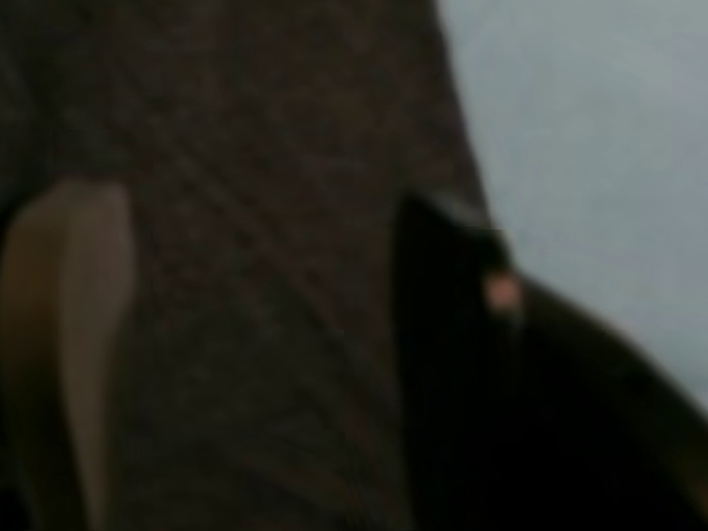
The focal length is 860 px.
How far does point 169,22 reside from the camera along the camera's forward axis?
0.679 feet

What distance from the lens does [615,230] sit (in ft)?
0.893

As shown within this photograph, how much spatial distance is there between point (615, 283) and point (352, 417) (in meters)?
0.101

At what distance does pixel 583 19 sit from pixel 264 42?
0.364ft

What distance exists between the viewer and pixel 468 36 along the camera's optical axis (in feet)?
0.833

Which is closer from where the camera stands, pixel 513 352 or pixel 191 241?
pixel 513 352

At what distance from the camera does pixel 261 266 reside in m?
0.211

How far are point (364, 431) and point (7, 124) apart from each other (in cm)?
11.4

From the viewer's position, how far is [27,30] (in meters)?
0.192

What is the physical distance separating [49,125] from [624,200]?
0.174 metres

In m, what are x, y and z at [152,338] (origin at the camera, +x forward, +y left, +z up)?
(0.196, 0.048, -0.017)

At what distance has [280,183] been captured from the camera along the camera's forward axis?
216 mm

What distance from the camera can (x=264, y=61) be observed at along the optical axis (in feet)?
0.713

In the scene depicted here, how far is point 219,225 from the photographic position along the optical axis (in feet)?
0.679

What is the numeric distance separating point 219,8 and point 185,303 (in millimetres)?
74

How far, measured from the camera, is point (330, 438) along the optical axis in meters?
0.213

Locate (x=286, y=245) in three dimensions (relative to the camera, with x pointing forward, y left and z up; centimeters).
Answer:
(21.5, 1.8, 0.5)

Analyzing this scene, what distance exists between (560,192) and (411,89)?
59 mm

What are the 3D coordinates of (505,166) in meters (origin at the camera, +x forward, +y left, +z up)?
(0.255, -0.042, 0.028)
